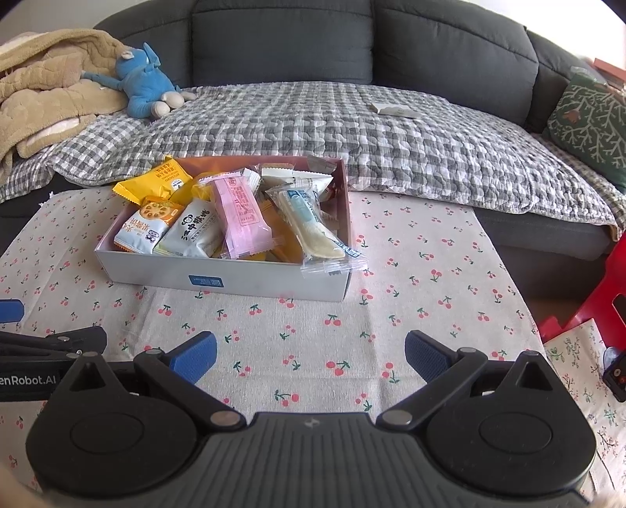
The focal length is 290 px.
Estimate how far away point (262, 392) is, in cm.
19.8
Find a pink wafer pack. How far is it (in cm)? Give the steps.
Location: (249, 235)
Opposite edges: (221, 218), (259, 208)
Apparent size = √((259 - 221)² + (218 - 208)²) = 39 px
Actual size ≈ 3.4 cm
Depth = focal length × actual size / apparent size = 290 × 3.4 / 39 = 25.3 cm
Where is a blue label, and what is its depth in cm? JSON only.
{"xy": [196, 279], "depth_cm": 24.9}
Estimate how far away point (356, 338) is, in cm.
23.4
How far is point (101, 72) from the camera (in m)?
0.61
